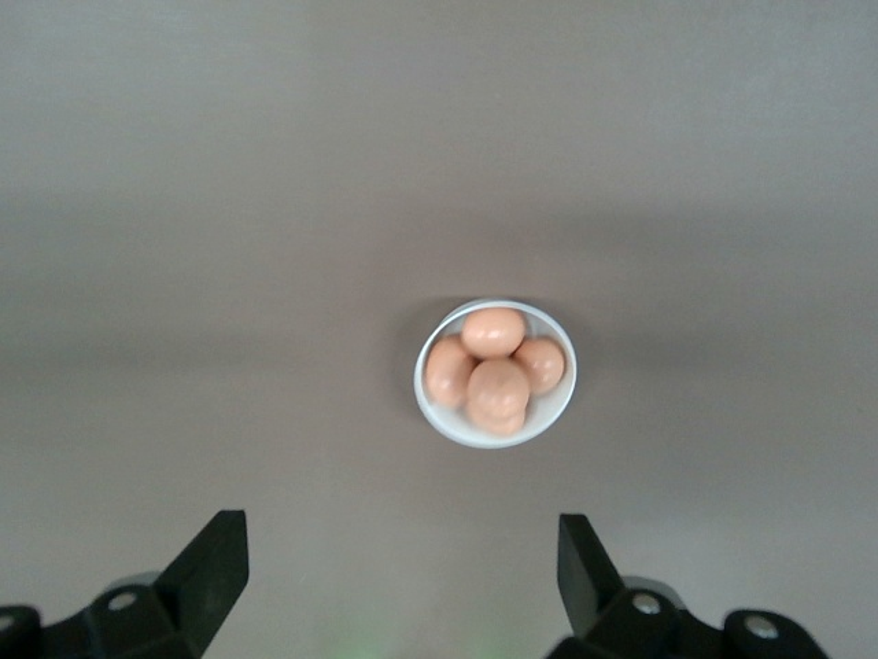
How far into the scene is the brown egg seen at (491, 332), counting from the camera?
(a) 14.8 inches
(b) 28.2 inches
a
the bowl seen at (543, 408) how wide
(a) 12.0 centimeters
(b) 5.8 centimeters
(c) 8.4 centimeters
a
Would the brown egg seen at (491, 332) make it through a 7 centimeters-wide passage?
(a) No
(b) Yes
b
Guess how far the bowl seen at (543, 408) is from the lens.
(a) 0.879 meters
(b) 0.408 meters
b
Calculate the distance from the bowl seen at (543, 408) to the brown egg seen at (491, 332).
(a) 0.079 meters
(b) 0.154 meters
a
